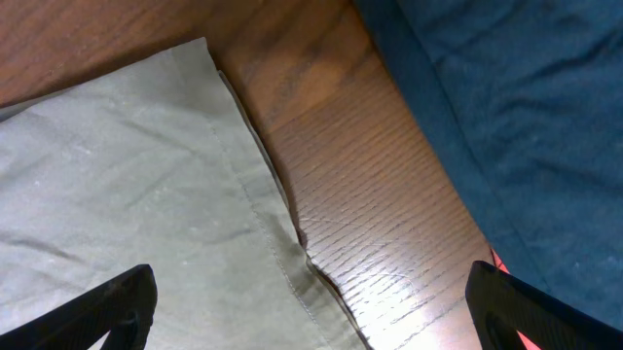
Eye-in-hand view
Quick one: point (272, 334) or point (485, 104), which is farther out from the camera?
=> Point (272, 334)
